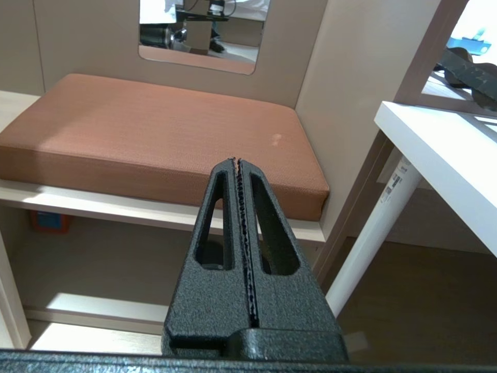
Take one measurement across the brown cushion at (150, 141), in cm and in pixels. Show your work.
Physical size ~ 66.8 cm
Endpoints: (11, 122), (319, 165)
Size in pixels = sqrt((319 - 11)**2 + (165 - 122)**2) = 311 px
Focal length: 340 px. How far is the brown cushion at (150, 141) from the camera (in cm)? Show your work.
Depth = focal length * physical size / size in pixels = 340 * 66.8 / 311 = 73.0 cm
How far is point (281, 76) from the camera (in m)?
0.98
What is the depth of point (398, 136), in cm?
45.4
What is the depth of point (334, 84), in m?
0.74
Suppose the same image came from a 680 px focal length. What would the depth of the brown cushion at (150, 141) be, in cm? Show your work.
Depth = focal length * physical size / size in pixels = 680 * 66.8 / 311 = 146.1 cm
